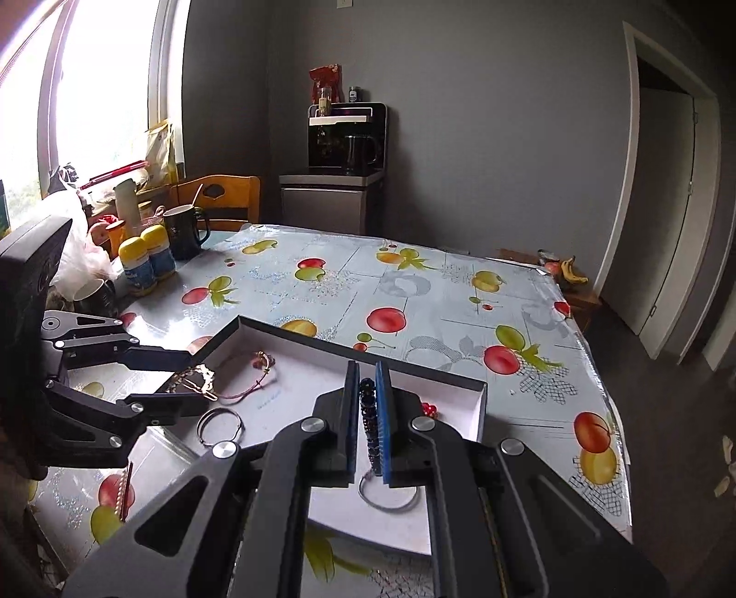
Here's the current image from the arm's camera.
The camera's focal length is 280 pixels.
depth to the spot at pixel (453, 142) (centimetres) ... 113.4
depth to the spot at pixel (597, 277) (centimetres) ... 118.1
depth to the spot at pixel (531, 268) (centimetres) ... 55.7
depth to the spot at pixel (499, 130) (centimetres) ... 102.6
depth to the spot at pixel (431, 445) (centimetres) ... 6.6
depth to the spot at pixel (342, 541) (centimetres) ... 15.6
